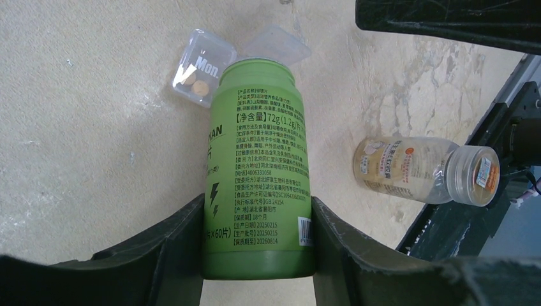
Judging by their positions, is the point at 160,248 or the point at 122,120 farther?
the point at 122,120

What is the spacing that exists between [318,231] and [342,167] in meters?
0.139

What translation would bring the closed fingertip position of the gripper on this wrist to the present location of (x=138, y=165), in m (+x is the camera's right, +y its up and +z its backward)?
(-0.074, 0.018, -0.016)

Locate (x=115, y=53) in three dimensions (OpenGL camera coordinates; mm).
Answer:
(-90, 57, -155)

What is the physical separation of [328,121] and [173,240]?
17.4 centimetres

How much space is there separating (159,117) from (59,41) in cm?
6.1

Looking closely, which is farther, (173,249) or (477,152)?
(477,152)

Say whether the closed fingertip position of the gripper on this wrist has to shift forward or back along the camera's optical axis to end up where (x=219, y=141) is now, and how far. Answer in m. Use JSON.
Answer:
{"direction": "back", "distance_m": 0.026}

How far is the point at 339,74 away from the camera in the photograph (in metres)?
0.235

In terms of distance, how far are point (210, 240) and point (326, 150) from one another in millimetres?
147

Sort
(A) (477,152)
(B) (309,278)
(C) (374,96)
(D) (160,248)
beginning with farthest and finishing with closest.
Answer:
(C) (374,96)
(B) (309,278)
(A) (477,152)
(D) (160,248)

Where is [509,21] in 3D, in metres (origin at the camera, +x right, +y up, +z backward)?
(0.076, 0.043, -0.088)

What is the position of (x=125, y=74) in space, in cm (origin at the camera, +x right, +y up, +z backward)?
(-8.6, 4.6, -15.8)

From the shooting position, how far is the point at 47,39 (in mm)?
140

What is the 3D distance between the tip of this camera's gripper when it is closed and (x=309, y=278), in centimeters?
12.3

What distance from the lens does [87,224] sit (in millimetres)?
153

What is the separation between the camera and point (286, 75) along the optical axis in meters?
0.139

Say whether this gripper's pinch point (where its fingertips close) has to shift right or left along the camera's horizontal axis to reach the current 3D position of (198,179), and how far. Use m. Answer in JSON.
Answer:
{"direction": "left", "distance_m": 0.043}

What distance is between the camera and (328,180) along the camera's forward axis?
237mm

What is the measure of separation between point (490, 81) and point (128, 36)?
0.423m

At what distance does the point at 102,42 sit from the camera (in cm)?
15.1

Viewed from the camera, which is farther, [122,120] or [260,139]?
[122,120]

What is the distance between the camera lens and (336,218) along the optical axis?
108 mm

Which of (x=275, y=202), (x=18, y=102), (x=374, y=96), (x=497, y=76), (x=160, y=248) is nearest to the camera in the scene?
(x=160, y=248)

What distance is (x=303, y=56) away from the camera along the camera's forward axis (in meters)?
0.217

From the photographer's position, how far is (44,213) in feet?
0.471

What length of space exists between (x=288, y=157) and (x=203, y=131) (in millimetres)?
84
